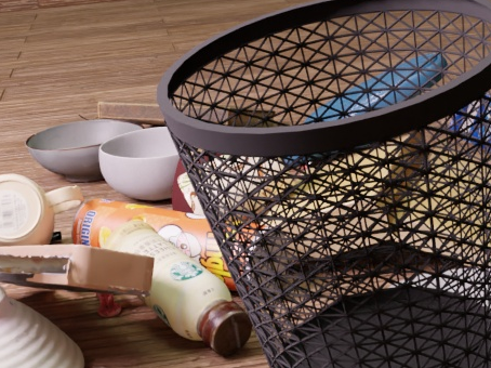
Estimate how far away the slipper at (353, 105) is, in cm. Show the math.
Edge pixels: (284, 161), (444, 56)
Real size across the view: about 20.8 cm
Size in the image = sqrt((444 - 284)^2 + (161 - 56)^2) = 191 px
Focal length: about 990 px
Depth = focal length * real size / size in the image = 990 * 20.8 / 191 = 107.8 cm
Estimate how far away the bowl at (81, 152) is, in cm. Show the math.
Edge pixels: (26, 139), (140, 128)
Real size across the view: about 14.6 cm
Size in the image = sqrt((140 - 26)^2 + (139 - 128)^2) = 115 px
Depth = focal length * real size / size in the image = 990 * 14.6 / 115 = 125.7 cm
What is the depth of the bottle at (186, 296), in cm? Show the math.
Edge pixels: (102, 230), (235, 352)
Real size across the view: about 15.1 cm
Size in the image = sqrt((235 - 102)^2 + (352 - 230)^2) = 180 px
Depth = focal length * real size / size in the image = 990 * 15.1 / 180 = 83.0 cm
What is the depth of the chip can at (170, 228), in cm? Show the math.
Edge pixels: (72, 225), (230, 273)
Real size across the view: about 15.5 cm
Size in the image = sqrt((230 - 72)^2 + (273 - 225)^2) = 165 px
Depth = focal length * real size / size in the image = 990 * 15.5 / 165 = 93.0 cm
